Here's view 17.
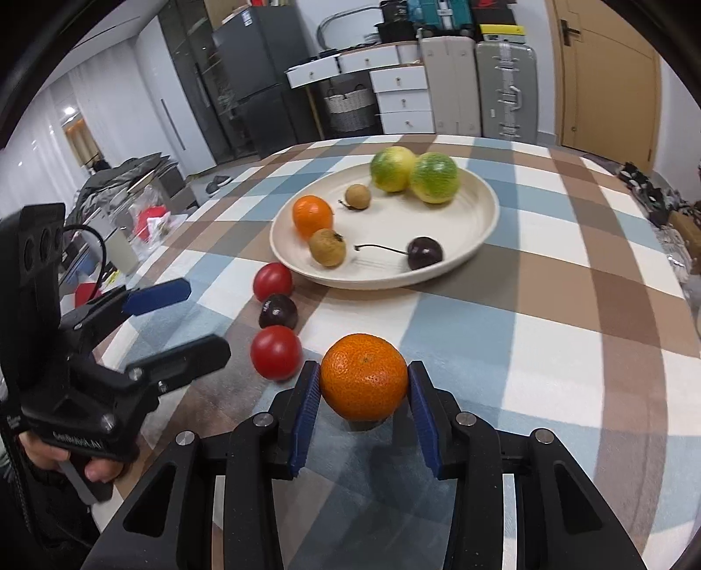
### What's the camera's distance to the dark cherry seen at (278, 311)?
Maybe 19.1 centimeters.

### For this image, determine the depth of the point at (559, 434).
About 11.5 centimeters from the camera.

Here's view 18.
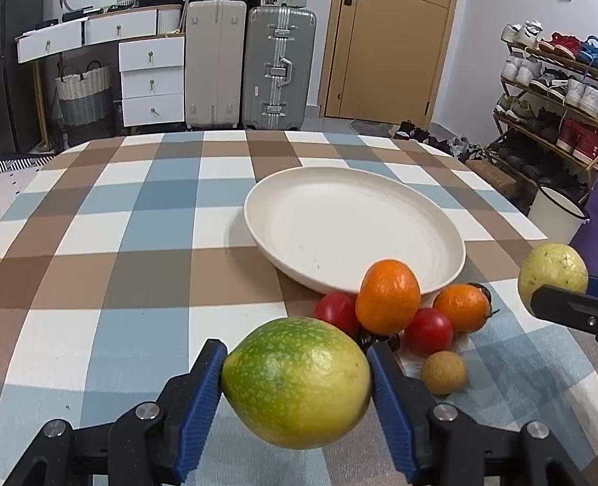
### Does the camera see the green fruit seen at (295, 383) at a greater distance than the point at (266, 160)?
no

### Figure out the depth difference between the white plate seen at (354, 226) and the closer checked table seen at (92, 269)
The gap is 10.2 centimeters.

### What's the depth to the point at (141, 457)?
Roughly 5.4 centimeters.

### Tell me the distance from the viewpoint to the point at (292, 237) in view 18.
I'd say 33.9 centimeters.

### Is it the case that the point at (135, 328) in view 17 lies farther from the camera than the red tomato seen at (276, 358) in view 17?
yes

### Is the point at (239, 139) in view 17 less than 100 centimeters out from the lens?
no

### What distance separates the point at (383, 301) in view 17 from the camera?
Close to 20.9 centimeters.

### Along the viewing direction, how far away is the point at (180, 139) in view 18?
The camera is 55.1 centimeters from the point at (180, 139) in view 18.

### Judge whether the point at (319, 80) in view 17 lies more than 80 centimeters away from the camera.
yes

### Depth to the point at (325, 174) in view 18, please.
It's roughly 43.2 centimeters from the lens.

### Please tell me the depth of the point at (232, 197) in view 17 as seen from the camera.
Looks like 45.4 centimeters.

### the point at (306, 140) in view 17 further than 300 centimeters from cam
no

